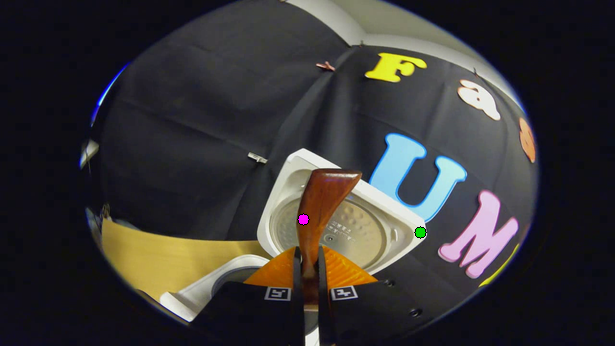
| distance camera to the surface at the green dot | 15.2 cm |
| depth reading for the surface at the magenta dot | 9.4 cm |
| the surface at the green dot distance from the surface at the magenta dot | 17.2 cm |
